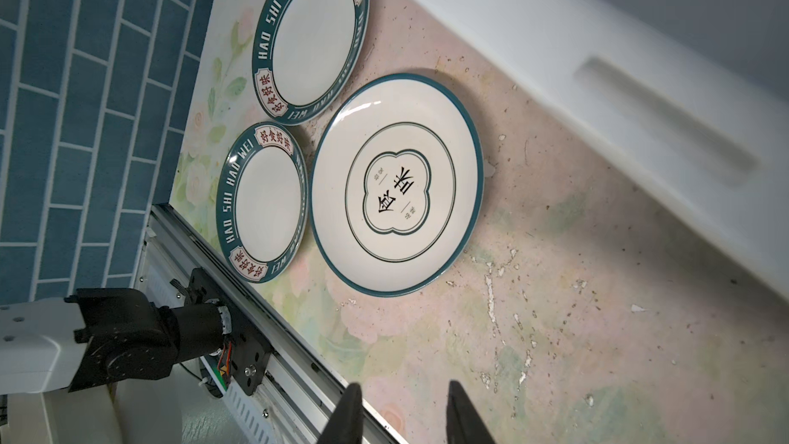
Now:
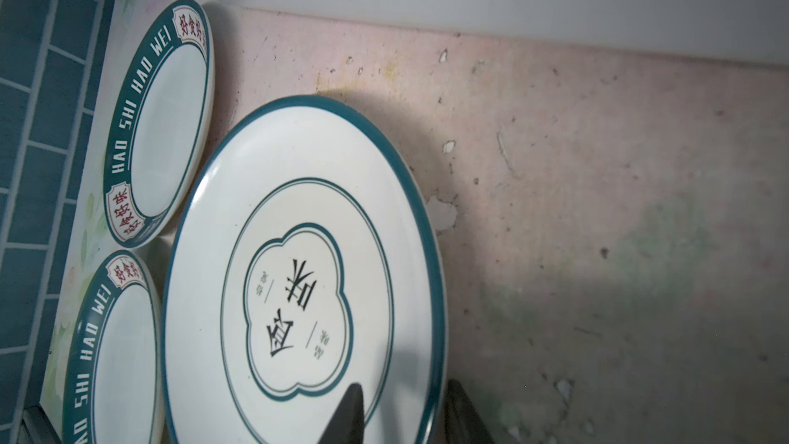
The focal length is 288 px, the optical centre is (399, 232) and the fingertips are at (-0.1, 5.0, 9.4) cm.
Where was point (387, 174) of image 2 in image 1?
[468, 142]
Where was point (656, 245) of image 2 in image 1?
[566, 209]
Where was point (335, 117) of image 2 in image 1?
[449, 101]
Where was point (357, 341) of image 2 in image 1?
[430, 215]
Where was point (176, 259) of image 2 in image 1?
[324, 144]
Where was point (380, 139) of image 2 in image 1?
[470, 123]
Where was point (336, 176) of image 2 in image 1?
[438, 130]
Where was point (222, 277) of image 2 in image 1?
[350, 163]
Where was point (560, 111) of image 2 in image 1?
[555, 142]
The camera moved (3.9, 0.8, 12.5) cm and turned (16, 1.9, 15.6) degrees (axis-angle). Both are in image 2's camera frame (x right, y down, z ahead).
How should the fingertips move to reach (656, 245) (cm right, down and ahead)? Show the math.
Same point in image 1: (566, 209)
Lens distortion: small
Corrected for the turn = (566, 209) rotated by (-16, -1.9, -15.6) degrees = (552, 247)
Shift in x = 552 - 656 = -104 px
Pixels from centre = 552 - 399 = 153 px
Depth = (focal length * move right - pixels from centre * move ahead) / shift = (288 * 3.9 - 153 * 12.5) / (-104) = (1123.2 - 1912.5) / (-104) = -789.3 / (-104) = 7.6 cm
Right of the camera = (x - centre x) * depth / focal length = (656 - 399) * 7.6 / 288 = 6.8 cm
Down from the camera = (y - centre y) * depth / focal length = (245 - 232) * 7.6 / 288 = 0.3 cm
Offset = (right, down, depth) - fingertips = (6.8, 0.3, 7.6) - (-0.1, 5.0, 9.4) = (6.9, -4.7, -1.8) cm
Between the fingers? no
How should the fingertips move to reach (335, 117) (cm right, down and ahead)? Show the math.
Same point in image 1: (449, 101)
Lens distortion: small
Corrected for the turn = (449, 101) rotated by (-16, -1.9, -15.6) degrees = (412, 182)
Shift in x = 412 - 335 = 77 px
Pixels from centre = 412 - 399 = 13 px
Depth = (focal length * move right - pixels from centre * move ahead) / shift = (288 * 3.9 - 13 * 12.5) / 77 = (1123.2 - 162.5) / 77 = 960.7 / 77 = 12.5 cm
Right of the camera: about -2.8 cm
Down from the camera: about -4.6 cm
Offset = (right, down, depth) - fingertips = (-2.8, -4.6, 12.5) - (-0.1, 5.0, 9.4) = (-2.7, -9.6, 3.1) cm
Between the fingers? no
